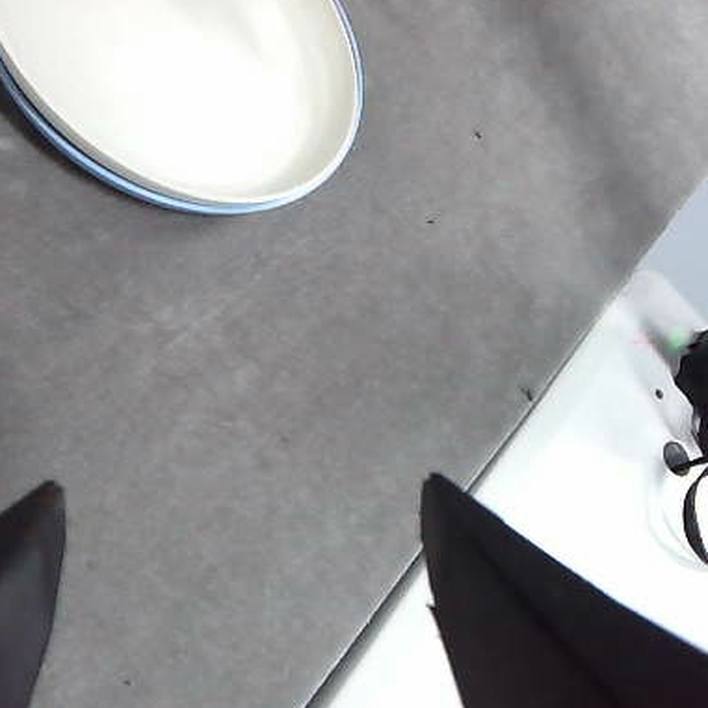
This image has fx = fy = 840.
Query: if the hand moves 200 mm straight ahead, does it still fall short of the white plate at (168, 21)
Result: Yes.
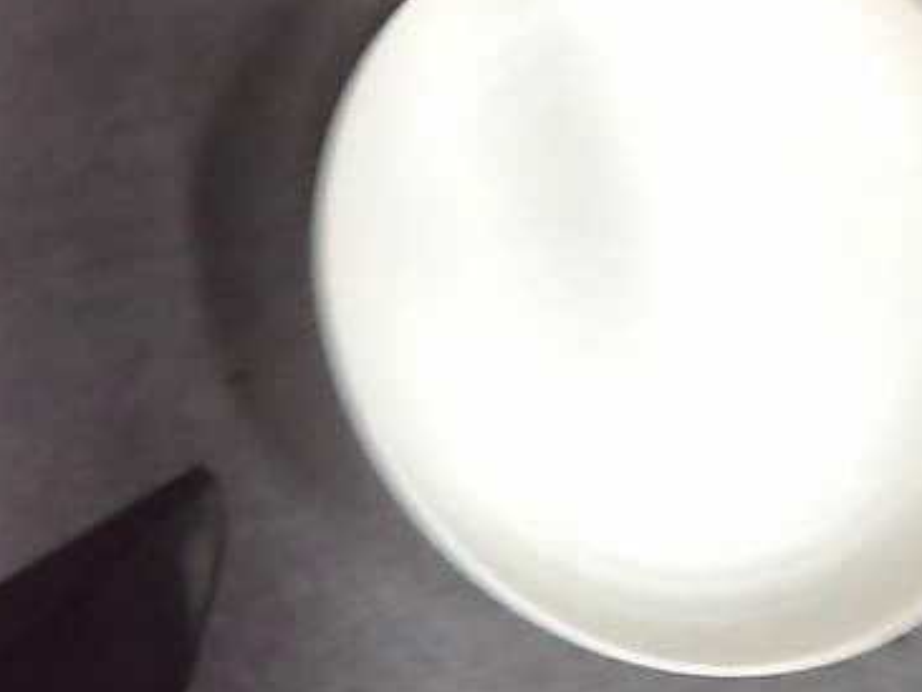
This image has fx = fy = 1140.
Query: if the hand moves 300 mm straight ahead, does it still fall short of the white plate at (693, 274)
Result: No.
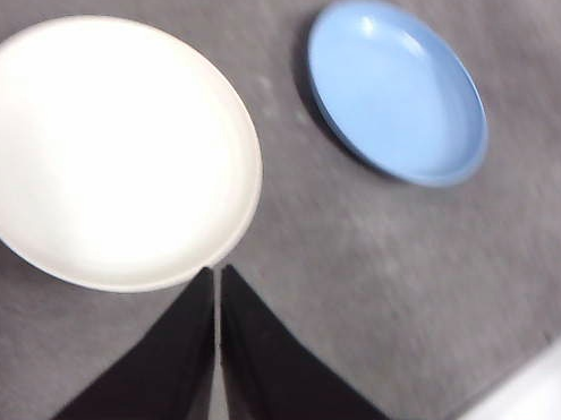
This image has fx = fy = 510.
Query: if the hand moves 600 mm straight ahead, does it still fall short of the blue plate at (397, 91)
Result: No.
